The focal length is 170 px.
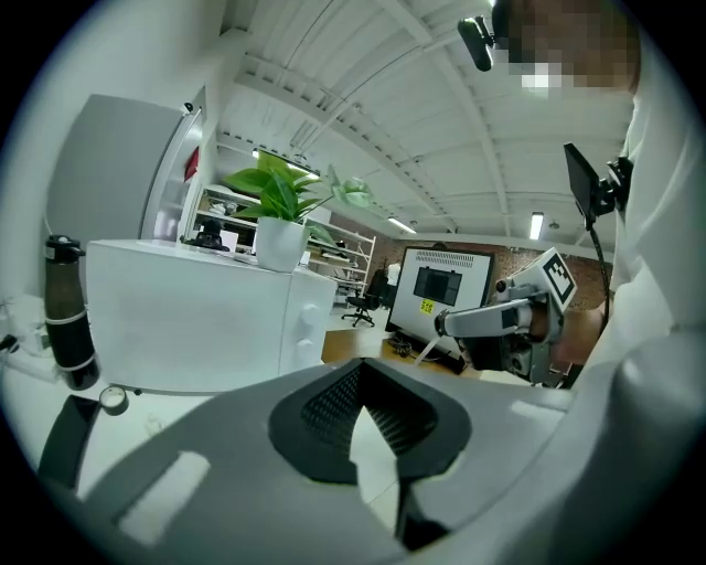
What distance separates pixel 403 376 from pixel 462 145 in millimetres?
2781

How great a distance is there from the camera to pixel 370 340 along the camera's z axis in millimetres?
755

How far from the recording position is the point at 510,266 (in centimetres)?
324.3

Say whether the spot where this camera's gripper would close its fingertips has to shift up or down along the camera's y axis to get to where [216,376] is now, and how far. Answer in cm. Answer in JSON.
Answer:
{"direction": "down", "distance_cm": 11.9}

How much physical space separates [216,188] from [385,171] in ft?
10.43

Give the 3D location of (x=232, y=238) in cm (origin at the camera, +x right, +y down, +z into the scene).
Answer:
(-186.0, -64.1, 213.0)

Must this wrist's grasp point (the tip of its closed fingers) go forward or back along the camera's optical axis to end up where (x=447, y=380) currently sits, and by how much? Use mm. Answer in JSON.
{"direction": "back", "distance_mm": 41}

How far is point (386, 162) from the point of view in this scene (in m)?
2.38

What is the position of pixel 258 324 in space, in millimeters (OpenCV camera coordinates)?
(-170, 76, 262)

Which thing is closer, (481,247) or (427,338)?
(427,338)

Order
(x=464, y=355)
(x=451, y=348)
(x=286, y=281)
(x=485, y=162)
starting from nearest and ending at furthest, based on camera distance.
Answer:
(x=464, y=355), (x=286, y=281), (x=451, y=348), (x=485, y=162)

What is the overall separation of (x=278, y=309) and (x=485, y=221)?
15.698 feet

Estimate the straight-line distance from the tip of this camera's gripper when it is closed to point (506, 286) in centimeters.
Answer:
22.1

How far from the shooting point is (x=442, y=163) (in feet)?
7.02

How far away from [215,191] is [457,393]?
3.81 metres

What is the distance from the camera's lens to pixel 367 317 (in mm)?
3263

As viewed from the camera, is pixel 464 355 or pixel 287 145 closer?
pixel 464 355

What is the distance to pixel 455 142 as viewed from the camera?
1634 mm

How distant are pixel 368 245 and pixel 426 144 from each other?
308.4 cm

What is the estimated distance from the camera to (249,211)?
0.779 ft

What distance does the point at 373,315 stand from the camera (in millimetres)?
3554

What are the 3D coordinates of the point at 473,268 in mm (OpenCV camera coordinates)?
(458, -50, 569)

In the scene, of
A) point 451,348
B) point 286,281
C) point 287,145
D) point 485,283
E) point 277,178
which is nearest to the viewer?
point 277,178

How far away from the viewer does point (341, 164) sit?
9.254 feet

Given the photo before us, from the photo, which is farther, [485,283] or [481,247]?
[481,247]

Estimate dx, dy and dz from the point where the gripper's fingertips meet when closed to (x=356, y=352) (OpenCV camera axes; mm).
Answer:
(-5, 222, 504)

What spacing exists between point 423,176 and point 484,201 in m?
1.39
